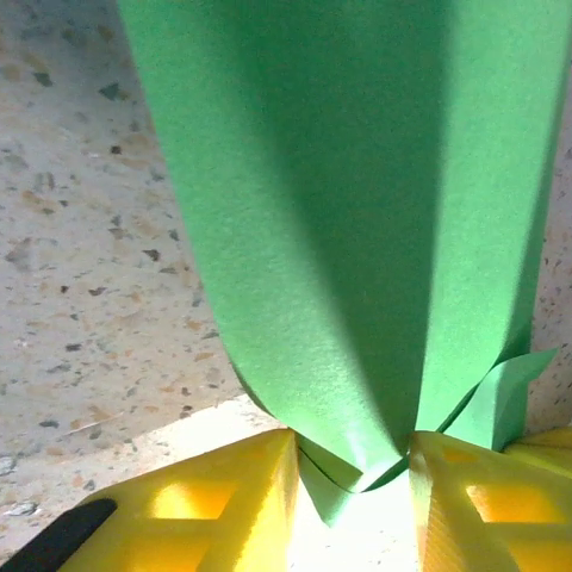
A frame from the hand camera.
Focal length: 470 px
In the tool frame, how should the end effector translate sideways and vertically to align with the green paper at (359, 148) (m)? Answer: Go 0.001 m right and 0.056 m up.
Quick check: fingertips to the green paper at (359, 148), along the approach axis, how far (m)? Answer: The green paper at (359, 148): 0.025 m.
